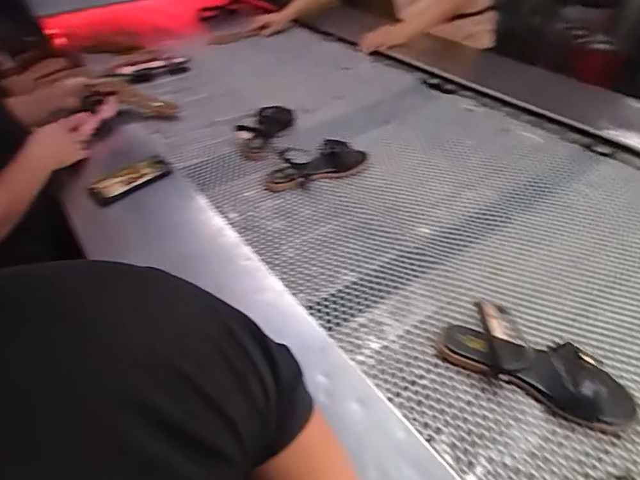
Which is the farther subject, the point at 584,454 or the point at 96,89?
the point at 96,89

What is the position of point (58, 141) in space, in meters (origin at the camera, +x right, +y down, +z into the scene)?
(-0.570, -0.216, 0.940)

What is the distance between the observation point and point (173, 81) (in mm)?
1427

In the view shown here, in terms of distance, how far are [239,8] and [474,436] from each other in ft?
7.195

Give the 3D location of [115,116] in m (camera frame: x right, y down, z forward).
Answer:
(-0.555, -0.336, 1.171)

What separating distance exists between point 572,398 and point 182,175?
85.9cm

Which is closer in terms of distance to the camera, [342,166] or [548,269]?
[548,269]

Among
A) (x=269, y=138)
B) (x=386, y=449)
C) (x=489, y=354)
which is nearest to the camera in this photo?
(x=386, y=449)

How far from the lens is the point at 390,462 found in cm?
48.3

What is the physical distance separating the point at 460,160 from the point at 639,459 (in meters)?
0.633

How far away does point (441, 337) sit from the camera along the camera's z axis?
0.634m

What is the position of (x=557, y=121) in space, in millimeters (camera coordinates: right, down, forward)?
(611, -305, 1107)

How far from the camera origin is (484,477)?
495 mm

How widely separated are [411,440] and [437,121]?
84.8cm

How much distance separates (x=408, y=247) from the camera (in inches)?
31.36

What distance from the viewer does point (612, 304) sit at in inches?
27.21

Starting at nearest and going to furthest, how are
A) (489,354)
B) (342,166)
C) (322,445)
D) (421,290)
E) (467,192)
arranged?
(322,445)
(489,354)
(421,290)
(467,192)
(342,166)

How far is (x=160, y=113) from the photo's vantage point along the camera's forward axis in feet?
3.999

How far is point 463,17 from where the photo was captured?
5.319ft

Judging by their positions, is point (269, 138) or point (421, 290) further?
point (269, 138)

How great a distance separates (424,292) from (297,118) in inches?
27.29

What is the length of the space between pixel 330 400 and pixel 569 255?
1.708 ft

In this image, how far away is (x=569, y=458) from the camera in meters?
0.511
